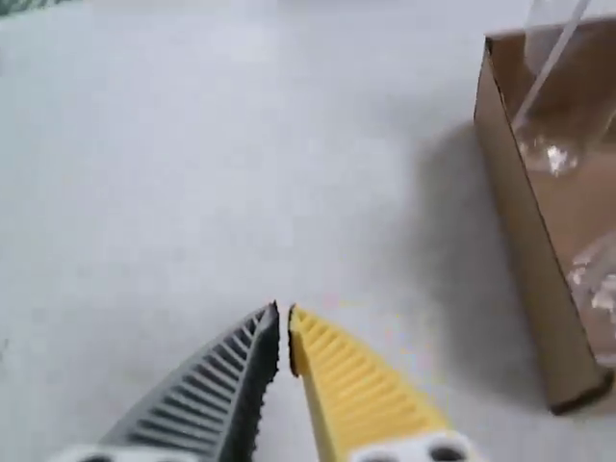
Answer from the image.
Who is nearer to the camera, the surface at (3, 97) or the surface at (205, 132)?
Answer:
surface at (205, 132)
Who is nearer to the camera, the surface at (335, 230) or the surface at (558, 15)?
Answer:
surface at (558, 15)
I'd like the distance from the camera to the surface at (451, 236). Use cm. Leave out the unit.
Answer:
20.4
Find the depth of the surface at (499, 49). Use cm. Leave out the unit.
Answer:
19.1
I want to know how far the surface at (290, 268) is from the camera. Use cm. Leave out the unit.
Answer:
21.2
